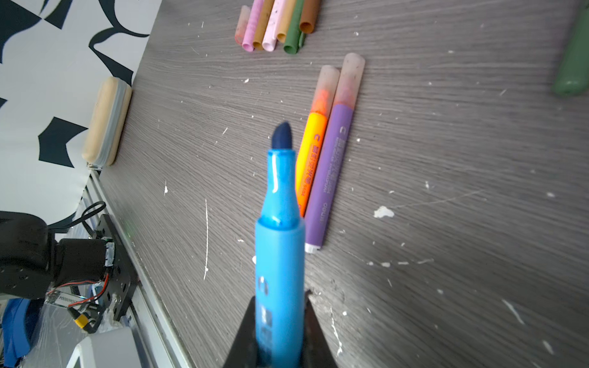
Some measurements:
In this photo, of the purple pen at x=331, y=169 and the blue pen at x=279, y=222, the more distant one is the purple pen.
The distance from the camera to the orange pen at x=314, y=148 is 6.3 inches.
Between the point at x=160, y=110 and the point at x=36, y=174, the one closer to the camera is the point at x=160, y=110.
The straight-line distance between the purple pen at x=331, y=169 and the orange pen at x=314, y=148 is 0.8 inches.
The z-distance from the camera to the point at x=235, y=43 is 10.4 inches.
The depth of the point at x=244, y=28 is 9.4 inches.
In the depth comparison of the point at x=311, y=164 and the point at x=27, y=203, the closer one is the point at x=311, y=164.
